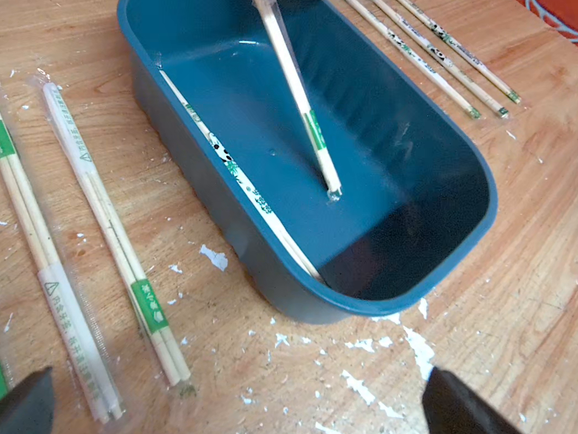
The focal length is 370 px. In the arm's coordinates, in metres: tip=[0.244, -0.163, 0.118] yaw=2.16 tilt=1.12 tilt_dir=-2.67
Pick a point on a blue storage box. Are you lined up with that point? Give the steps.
Blue storage box: at (386, 241)
Where the gripper would land if lowered straight down: (184, 427)
Offset right in the image: about 0.133 m
Offset up in the image: about 0.105 m
Image right, in the arm's axes = (cos(yaw), sin(yaw)) = (cos(2.16), sin(2.16)) = (-0.556, 0.831)
Image up, in the arm's axes = (-sin(yaw), cos(yaw)) = (-0.831, -0.556)
Move = offset right * image right + offset up * image up = 0.133 * (-0.556, 0.831) + 0.105 * (-0.831, -0.556) = (-0.161, 0.052) m
Goal = tip + move = (0.244, -0.163) + (-0.161, 0.052) = (0.083, -0.111) m
Distance to move = sqrt((-0.161)^2 + 0.052^2) = 0.169 m
Lined up (within 0.02 m)? 0.169 >= 0.02, so no
